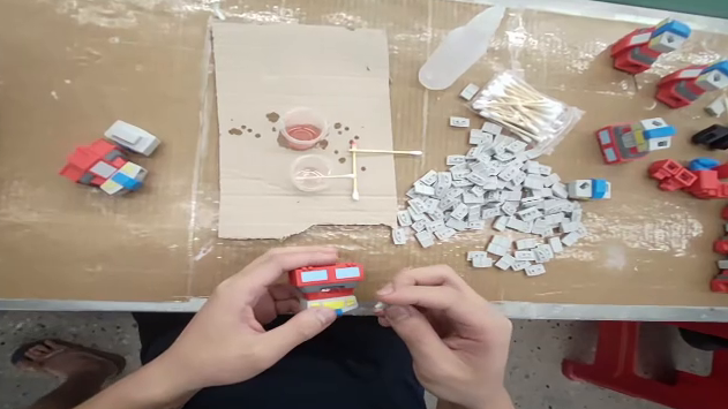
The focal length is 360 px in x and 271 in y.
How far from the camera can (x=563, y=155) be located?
1.292 feet

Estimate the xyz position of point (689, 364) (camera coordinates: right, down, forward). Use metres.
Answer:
(1.126, 0.755, 1.345)

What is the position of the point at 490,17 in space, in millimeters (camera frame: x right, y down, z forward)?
(87, -173, 290)

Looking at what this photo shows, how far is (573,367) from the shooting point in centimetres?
115.7

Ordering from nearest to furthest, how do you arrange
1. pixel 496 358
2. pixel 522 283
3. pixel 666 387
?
1. pixel 496 358
2. pixel 522 283
3. pixel 666 387

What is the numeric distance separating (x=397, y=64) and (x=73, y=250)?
359 mm

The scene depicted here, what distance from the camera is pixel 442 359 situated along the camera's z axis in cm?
20.8

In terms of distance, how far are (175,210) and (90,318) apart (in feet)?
3.03

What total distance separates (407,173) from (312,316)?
19.7cm

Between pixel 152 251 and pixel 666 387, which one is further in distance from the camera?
pixel 666 387

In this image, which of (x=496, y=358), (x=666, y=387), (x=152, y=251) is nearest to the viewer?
(x=496, y=358)

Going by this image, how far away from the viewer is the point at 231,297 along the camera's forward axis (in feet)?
0.69

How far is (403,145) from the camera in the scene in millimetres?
352

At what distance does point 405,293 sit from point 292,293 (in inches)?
3.69

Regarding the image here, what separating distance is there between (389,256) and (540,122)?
219 mm

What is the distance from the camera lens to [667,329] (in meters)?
1.33

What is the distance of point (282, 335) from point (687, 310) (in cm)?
43.4

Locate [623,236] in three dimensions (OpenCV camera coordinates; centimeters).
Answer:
(25.6, 4.6, 39.4)

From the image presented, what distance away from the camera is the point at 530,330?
1181 mm

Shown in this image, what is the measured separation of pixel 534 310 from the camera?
36.1cm

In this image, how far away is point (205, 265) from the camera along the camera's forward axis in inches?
11.35

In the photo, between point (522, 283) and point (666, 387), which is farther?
point (666, 387)
